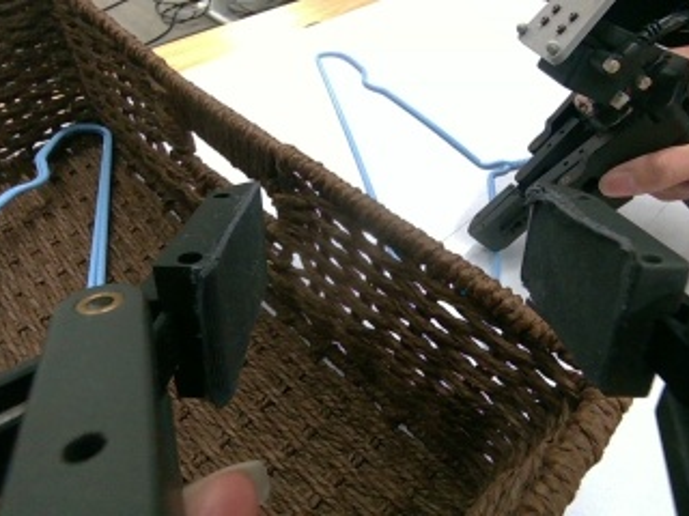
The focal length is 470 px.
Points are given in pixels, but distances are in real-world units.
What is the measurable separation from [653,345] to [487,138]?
0.332m

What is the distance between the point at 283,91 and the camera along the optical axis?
16.39 inches

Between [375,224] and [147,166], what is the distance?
0.681ft

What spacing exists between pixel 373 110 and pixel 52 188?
0.251m

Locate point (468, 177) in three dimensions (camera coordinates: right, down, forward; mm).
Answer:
(94, -61, 348)

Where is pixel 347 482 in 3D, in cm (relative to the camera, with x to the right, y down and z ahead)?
(0.2, 10.4, 21.4)

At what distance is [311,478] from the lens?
215 millimetres

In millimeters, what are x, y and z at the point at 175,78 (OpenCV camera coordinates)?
(-83, -89, 232)

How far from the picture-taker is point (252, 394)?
0.240 m

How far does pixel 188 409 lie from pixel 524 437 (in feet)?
0.516

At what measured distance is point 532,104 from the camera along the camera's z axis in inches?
16.54

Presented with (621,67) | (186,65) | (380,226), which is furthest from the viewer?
(186,65)

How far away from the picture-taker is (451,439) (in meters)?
0.209

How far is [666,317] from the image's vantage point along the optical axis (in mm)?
76

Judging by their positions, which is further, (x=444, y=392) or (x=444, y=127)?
(x=444, y=127)

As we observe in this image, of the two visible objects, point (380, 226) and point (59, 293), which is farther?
point (59, 293)

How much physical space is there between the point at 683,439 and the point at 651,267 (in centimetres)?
2.7

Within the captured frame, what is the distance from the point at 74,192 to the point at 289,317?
0.184 metres

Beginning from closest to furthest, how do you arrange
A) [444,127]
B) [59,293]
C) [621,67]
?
[621,67]
[59,293]
[444,127]

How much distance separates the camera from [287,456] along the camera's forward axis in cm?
22.1

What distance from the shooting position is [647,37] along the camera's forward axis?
19.7 cm

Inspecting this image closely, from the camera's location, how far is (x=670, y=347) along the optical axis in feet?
0.241
